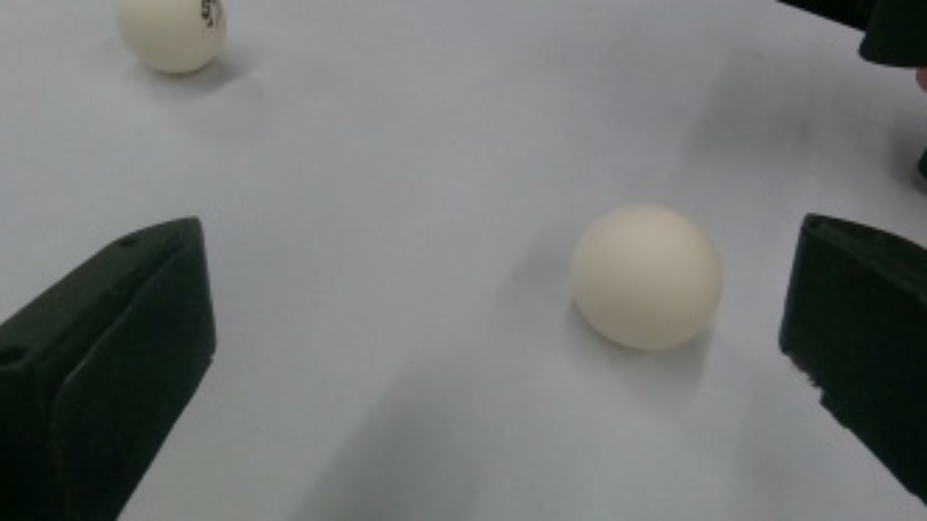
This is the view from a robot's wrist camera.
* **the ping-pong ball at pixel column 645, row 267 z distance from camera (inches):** 6.0
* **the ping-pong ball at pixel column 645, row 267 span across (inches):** 1.5
